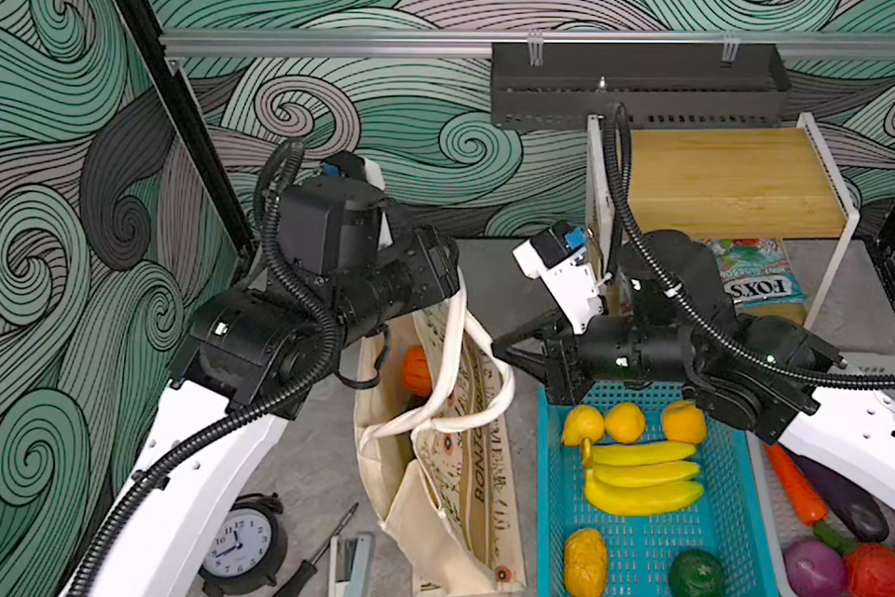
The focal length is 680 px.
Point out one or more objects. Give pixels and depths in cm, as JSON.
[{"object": "green toy avocado", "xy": [696, 577], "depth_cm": 80.5}, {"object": "yellow toy potato fruit", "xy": [585, 557], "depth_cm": 82.3}, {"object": "yellow banana bunch", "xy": [643, 478], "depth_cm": 89.9}, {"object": "white stapler", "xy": [350, 560], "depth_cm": 84.4}, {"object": "purple toy onion", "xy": [816, 572], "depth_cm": 79.7}, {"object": "small yellow lemon", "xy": [585, 421], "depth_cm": 94.6}]
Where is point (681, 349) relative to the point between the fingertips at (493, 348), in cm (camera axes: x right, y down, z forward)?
15.4, -0.8, -11.7
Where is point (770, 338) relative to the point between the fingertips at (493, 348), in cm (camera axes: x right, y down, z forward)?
21.1, -1.9, -15.2
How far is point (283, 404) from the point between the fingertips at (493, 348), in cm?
26.4
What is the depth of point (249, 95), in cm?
105.2
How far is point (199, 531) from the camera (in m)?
0.409
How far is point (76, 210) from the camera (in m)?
0.830
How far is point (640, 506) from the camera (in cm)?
88.7
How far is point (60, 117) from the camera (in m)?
0.803
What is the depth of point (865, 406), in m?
0.463
